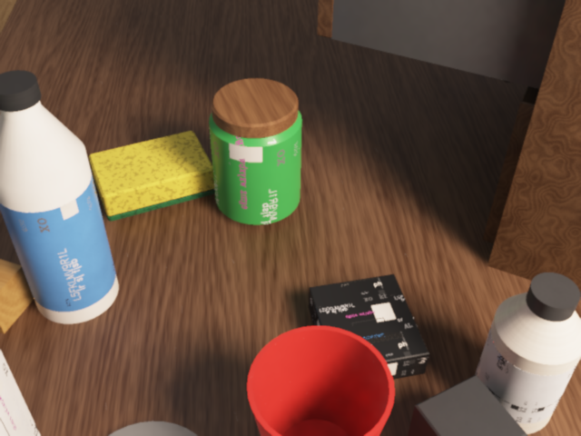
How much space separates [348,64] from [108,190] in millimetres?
376

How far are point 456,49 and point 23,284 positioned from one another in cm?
39.1

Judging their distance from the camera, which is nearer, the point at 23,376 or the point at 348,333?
the point at 348,333

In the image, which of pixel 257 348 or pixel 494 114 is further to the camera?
pixel 494 114

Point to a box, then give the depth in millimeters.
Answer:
(373, 320), 529 millimeters

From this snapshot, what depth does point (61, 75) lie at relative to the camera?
2.753 ft

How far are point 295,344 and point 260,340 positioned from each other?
106 mm

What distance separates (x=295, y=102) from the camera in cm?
59.1

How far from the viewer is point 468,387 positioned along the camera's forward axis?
1.500 feet

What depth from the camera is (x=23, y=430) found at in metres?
0.380

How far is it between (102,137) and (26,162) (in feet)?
0.971

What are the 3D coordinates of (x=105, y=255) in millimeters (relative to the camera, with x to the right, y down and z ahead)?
(-148, 30, 545)

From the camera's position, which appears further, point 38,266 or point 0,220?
point 0,220

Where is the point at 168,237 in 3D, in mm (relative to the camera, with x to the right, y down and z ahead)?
(-113, 18, 633)

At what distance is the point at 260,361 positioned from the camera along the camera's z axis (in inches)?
16.75

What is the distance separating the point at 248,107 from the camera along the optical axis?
584 mm

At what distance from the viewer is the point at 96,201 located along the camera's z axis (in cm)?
51.7

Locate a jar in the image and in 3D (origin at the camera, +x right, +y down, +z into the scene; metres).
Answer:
(256,150), at (-0.029, -0.057, 0.579)

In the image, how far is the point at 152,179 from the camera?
64.3 cm
